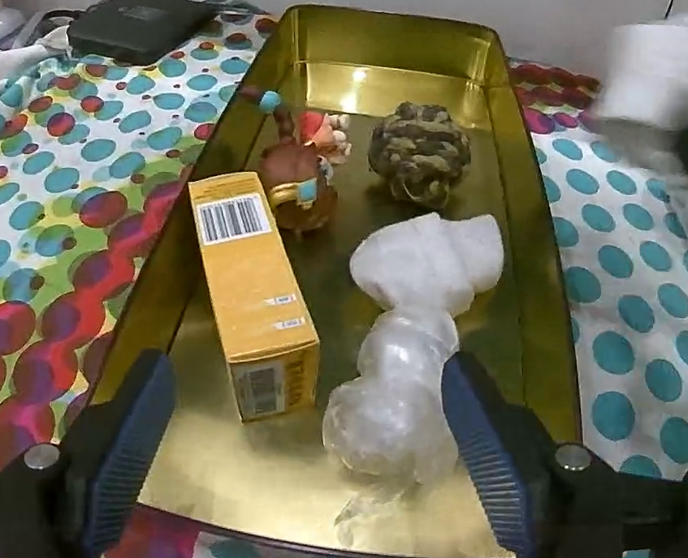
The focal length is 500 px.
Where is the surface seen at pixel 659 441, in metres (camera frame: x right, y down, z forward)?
(0.145, 0.078, 0.187)

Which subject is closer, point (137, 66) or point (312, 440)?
point (312, 440)

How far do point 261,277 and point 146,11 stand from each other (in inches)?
13.61

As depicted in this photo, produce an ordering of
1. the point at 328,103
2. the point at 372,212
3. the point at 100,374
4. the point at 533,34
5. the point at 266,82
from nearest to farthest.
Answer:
the point at 100,374, the point at 372,212, the point at 266,82, the point at 328,103, the point at 533,34

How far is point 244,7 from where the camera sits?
0.406 metres

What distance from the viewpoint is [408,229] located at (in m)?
0.202

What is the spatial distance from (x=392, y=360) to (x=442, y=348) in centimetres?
1.9

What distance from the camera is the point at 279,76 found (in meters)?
0.321

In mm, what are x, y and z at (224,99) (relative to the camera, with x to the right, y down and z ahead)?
(-83, -125, 326)

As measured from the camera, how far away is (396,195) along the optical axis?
9.91 inches

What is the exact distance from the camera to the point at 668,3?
1.033ft

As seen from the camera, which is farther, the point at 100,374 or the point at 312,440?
the point at 312,440

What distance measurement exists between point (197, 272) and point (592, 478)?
192 millimetres

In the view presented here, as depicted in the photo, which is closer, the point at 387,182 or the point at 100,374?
the point at 100,374

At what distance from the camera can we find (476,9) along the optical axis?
0.373 m

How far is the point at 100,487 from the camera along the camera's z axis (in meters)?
0.070

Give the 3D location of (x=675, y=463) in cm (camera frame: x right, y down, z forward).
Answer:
(15.1, 8.8, 17.9)

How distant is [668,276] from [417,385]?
7.44 inches

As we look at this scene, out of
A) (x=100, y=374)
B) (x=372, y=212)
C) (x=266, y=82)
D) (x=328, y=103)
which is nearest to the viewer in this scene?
(x=100, y=374)

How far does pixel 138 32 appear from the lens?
0.354 metres

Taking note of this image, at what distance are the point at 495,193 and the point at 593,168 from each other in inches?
3.57

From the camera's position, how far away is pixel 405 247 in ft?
0.647

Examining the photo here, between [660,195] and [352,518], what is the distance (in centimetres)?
28.4
